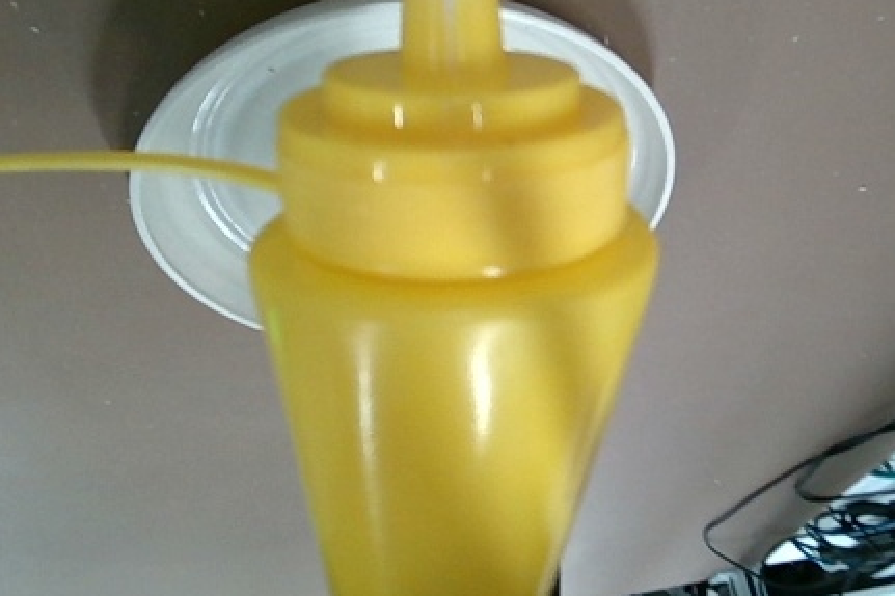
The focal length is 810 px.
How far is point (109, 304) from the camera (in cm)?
35.7
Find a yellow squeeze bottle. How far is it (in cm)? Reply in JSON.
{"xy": [453, 273], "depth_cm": 7.3}
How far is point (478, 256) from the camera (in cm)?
7.3
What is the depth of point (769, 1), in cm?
28.2
